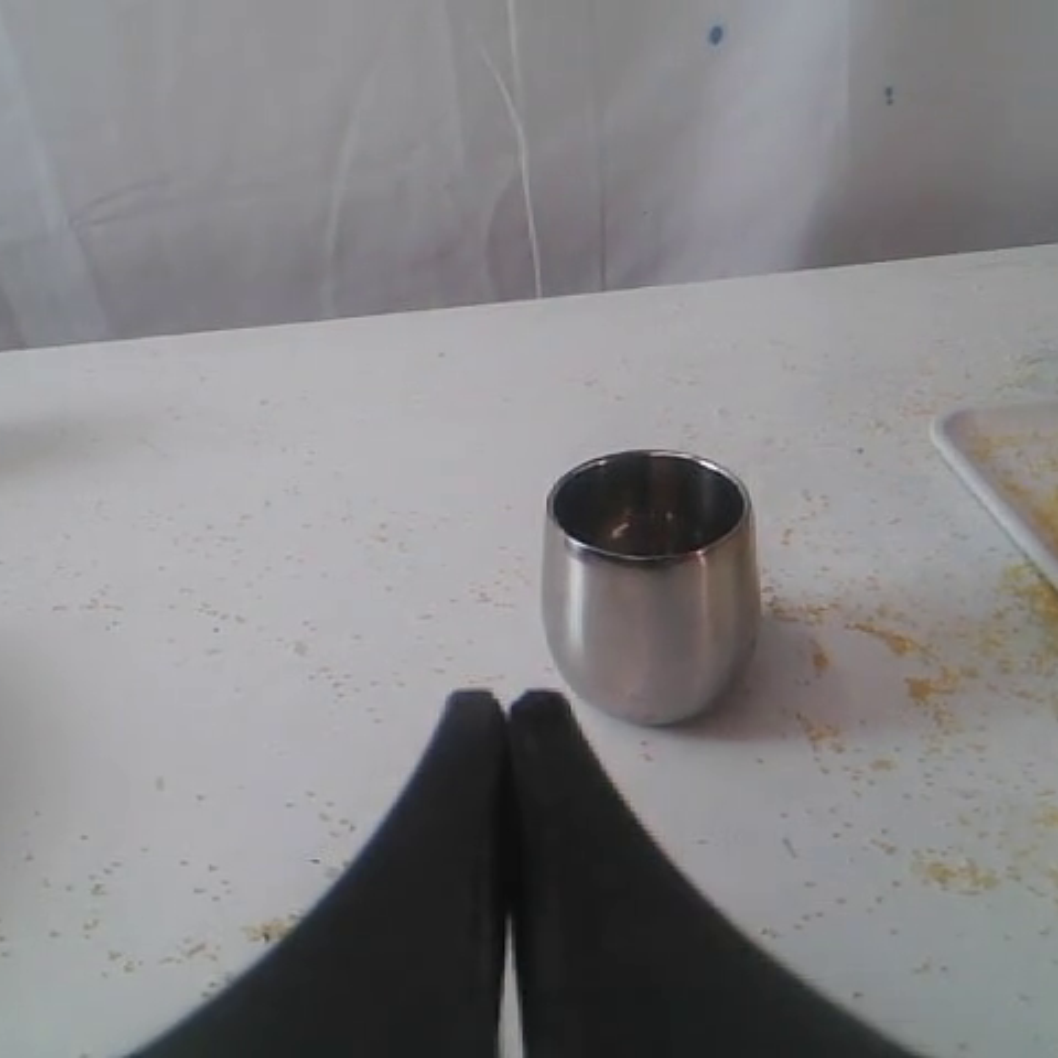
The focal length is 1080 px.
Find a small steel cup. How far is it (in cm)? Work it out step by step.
Position in the image: (649, 538)
Opposite edges: (651, 452), (651, 724)
Size in the image = 724 - 452 = 272 px
Physical size: about 9.3 cm
Distance from the camera = focal length * physical size / size in the image = 1080 * 9.3 / 272 = 36.9 cm
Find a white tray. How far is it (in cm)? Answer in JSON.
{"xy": [1034, 428], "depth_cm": 52.9}
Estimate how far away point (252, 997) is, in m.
0.065
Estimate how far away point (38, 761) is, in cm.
37.7
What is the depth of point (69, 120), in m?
0.731
